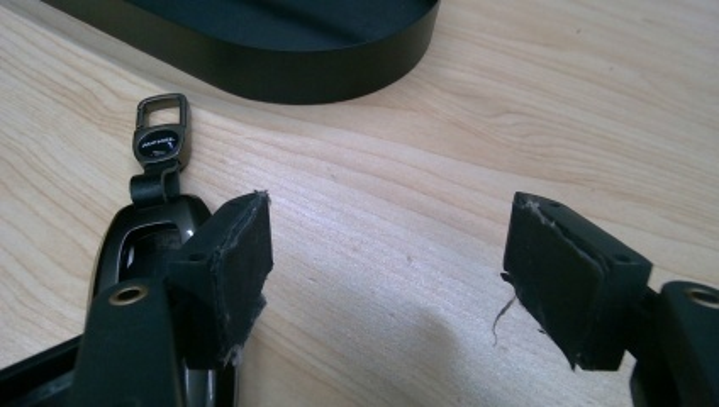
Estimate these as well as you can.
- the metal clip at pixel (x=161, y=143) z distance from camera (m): 0.149
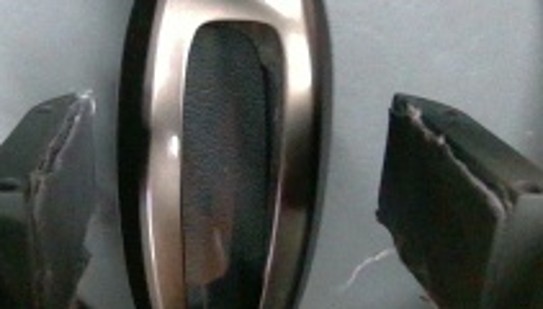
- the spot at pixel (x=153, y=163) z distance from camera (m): 0.103
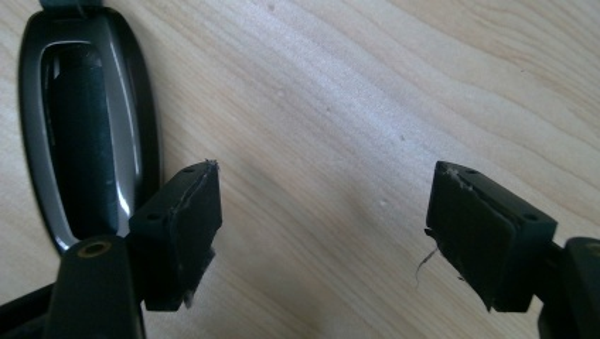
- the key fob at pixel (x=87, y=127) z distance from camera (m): 0.103
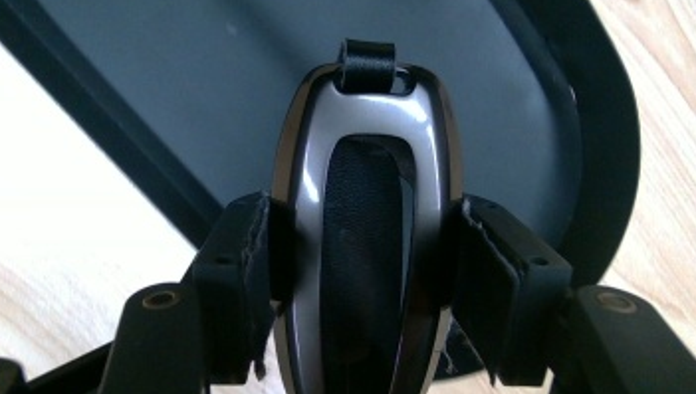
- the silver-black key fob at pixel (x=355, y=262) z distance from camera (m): 0.083
